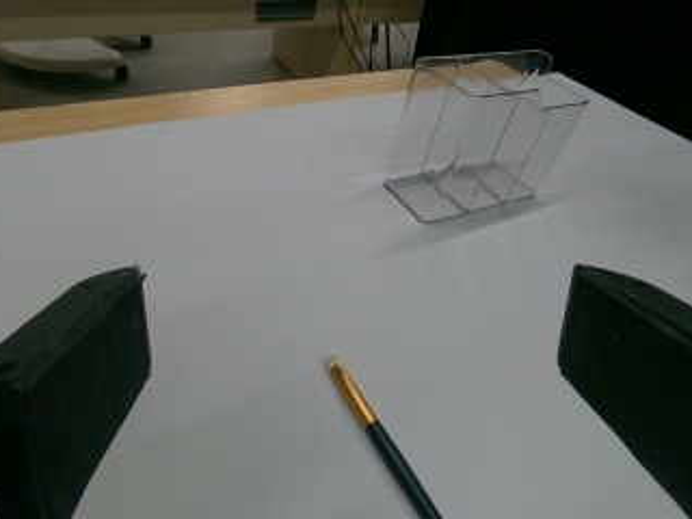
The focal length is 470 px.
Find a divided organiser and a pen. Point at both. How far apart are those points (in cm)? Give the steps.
Divided organiser: pixel (491, 115), depth ≈ 29.7 cm
Pen: pixel (383, 442), depth ≈ 21.6 cm
Offset across the image ≈ 19.4 cm
Depth offset = 29.7 - 21.6 = 8.1 cm
Total distance = √(offset across the image² + depth offset²) = √(19.4² + 8.1²) = 21.0 cm
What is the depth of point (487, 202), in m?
0.37
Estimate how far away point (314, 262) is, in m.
0.31
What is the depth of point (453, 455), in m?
0.22
